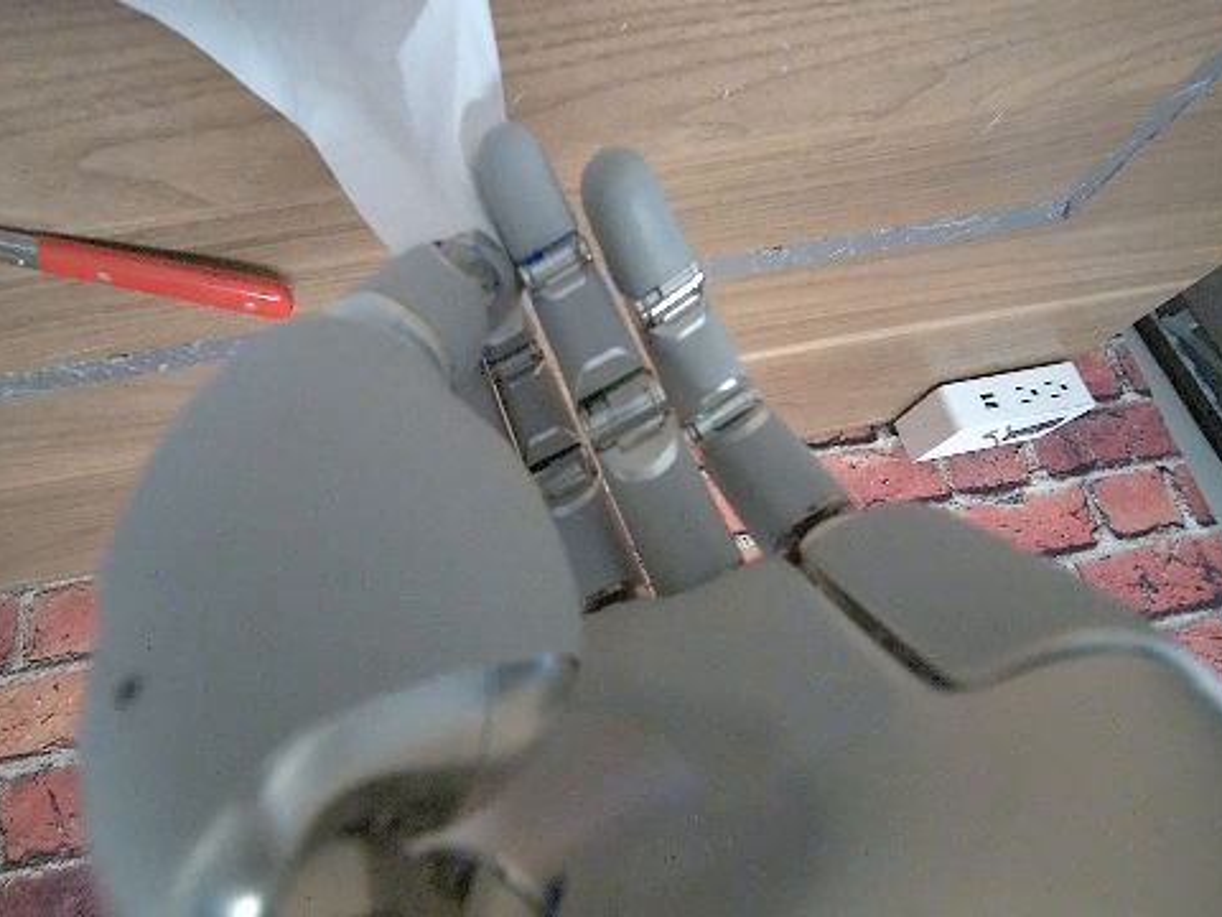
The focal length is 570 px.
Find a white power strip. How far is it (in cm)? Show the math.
Position in the image: (996, 401)
Opposite edges: (987, 374), (1000, 444)
Size in the image = sqrt((1000 - 987)^2 + (444 - 374)^2) = 71 px
True size ≈ 6.6 cm
Depth = focal length * true size / size in the image = 570 * 6.6 / 71 = 53.0 cm
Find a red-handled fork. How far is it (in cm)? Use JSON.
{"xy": [159, 273], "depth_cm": 22.7}
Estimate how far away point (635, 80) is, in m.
0.211
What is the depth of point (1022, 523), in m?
0.586
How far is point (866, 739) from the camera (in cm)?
5.2
